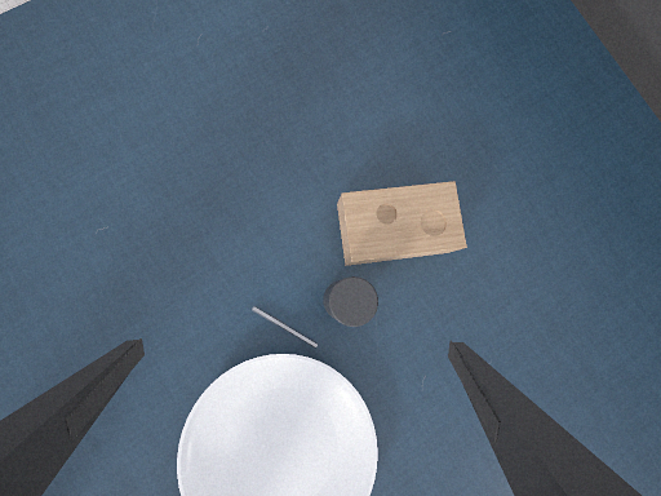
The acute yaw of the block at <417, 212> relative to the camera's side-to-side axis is 8 deg.
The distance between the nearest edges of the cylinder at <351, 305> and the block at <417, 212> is 1.2 centimeters.
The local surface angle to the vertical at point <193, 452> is 57 deg.
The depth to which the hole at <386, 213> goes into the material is 0.4 centimeters.
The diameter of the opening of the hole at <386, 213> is 1.7 centimeters.
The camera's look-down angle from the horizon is 81 deg.
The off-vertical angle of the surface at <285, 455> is 90 deg.
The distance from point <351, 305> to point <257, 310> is 9.1 centimeters.
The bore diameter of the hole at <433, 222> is 2.1 centimeters.
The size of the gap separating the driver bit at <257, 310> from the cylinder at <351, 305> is 2.4 centimeters.
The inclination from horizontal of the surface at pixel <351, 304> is 0 deg.
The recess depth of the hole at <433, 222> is 0.3 centimeters.
